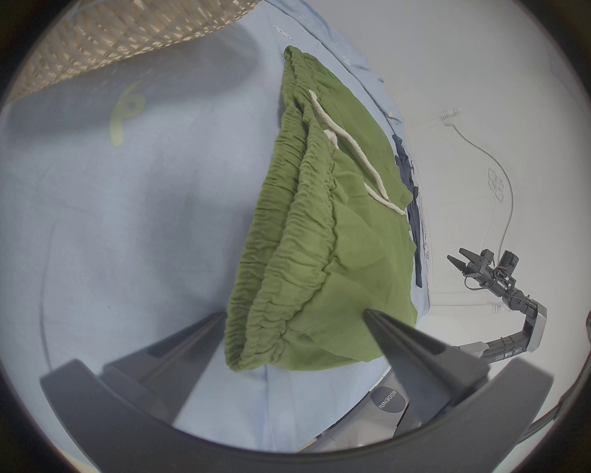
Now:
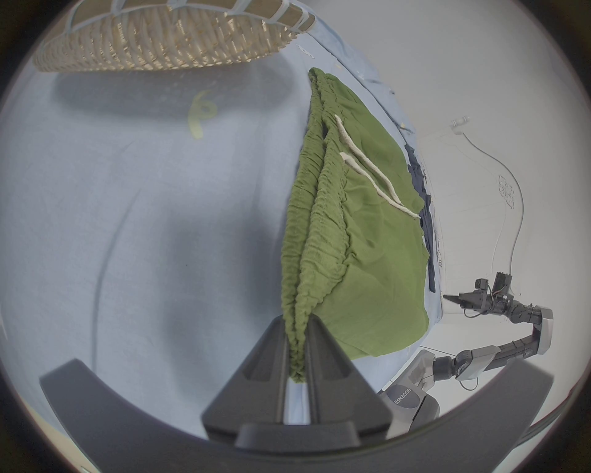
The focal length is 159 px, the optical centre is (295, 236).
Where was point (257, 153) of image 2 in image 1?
[191, 151]
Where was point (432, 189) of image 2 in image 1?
[420, 180]
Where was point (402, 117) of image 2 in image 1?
[390, 107]
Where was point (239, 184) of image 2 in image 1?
[164, 198]
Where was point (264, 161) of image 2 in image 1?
[201, 161]
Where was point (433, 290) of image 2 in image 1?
[420, 285]
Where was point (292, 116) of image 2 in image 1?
[250, 100]
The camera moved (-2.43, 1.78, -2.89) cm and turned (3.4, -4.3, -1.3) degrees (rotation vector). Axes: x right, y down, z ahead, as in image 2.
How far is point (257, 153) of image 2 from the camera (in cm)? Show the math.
Match in image 1: (191, 151)
Lens distortion: too large to triangulate
Depth by eye ≈ 11.3 cm
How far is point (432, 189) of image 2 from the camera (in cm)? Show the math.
Match in image 1: (420, 180)
Lens distortion: too large to triangulate
Depth by eye ≈ 89.2 cm
